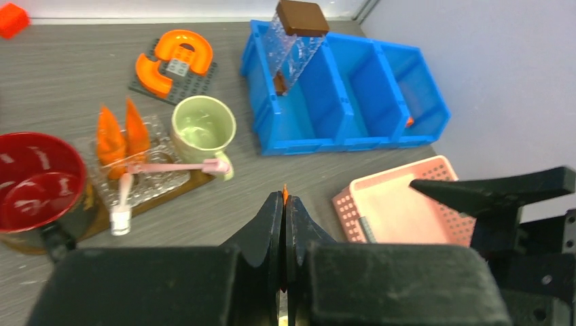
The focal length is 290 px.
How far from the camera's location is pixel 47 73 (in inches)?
18.24

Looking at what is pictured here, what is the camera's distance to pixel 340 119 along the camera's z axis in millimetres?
548

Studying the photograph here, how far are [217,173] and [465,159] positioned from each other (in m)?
0.686

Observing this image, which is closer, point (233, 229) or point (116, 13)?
point (233, 229)

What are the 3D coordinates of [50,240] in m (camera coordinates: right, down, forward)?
(-0.229, 0.074, 0.281)

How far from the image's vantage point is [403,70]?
0.772 meters

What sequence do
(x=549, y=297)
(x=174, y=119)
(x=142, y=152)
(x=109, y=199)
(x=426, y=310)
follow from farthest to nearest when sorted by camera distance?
(x=174, y=119) → (x=142, y=152) → (x=109, y=199) → (x=549, y=297) → (x=426, y=310)

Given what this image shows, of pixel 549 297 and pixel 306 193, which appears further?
pixel 306 193

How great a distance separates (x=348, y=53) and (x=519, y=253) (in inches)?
21.52

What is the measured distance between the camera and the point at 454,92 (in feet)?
2.440

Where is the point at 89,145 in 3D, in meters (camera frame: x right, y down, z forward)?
(-0.239, -0.023, 0.350)

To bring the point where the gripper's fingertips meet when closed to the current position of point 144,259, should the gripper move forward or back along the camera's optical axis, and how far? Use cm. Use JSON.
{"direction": "back", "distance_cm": 11.6}

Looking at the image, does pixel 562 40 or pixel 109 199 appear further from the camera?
pixel 562 40

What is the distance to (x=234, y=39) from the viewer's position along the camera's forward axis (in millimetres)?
654

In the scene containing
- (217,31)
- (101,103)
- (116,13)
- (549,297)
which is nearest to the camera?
(549,297)

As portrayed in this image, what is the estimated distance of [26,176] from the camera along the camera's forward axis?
353mm

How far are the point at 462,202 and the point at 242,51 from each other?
0.540 metres

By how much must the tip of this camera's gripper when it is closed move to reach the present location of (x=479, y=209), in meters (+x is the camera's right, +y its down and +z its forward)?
(0.187, 0.025, 0.129)

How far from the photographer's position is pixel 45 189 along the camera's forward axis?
1.216ft

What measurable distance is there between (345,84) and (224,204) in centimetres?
44.1

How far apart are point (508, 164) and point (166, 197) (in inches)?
29.21

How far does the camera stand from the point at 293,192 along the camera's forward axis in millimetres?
560

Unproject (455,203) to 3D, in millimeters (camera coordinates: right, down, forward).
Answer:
(165, 39, 288)

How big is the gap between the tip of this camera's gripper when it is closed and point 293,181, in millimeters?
421

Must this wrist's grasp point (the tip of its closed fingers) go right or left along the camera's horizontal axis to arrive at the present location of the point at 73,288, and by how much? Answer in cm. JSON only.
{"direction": "left", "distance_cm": 2.0}

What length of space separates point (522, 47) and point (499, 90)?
0.093m

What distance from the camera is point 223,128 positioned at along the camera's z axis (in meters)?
0.461
